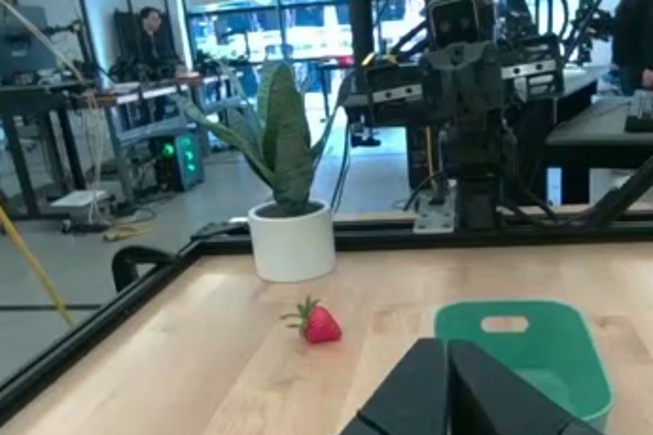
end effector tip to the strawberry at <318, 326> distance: 0.439m
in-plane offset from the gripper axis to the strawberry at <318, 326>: left 0.077m, down 0.180m
